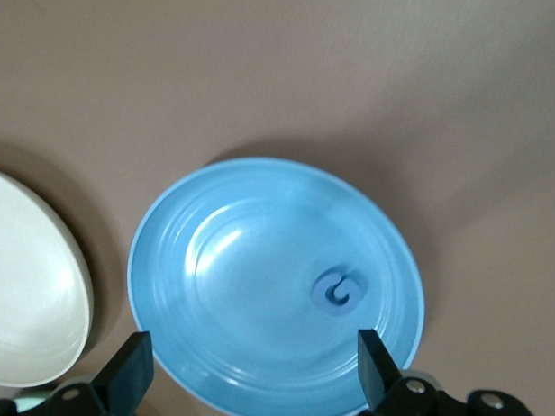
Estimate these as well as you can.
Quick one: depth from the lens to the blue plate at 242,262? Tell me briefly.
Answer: Approximately 25 cm.
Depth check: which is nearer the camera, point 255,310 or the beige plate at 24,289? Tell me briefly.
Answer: Point 255,310, by the look of it.
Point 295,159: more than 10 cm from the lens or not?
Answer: yep
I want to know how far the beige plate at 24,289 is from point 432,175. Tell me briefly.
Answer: Roughly 34 cm in a straight line.
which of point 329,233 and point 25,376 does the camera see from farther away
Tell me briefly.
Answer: Point 25,376 is further.
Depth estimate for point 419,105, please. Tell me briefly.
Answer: I'd estimate 20 cm.
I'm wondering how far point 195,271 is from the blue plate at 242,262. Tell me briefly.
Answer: Around 4 cm, point to point.
